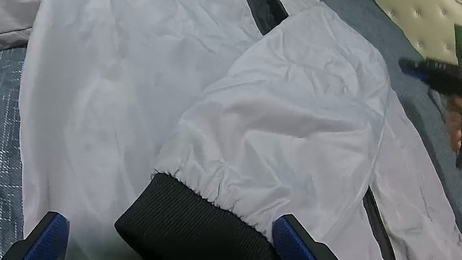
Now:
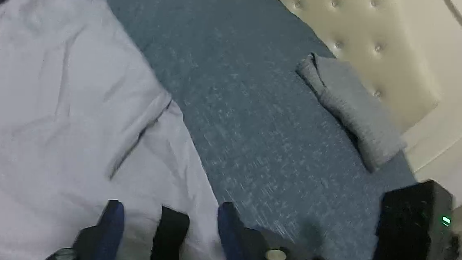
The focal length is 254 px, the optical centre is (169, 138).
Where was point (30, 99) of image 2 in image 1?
[338, 40]
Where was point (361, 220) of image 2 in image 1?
out of view
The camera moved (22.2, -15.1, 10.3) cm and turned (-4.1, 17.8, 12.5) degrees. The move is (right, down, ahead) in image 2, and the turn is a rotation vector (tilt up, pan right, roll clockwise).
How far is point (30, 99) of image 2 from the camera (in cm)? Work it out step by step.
In image 1: (338, 40)
Lens distortion: too large to triangulate
Depth by eye ≈ 19.6 cm
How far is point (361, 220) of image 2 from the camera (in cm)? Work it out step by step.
In image 1: out of view, so can't triangulate
Depth by eye ≈ 30.8 cm
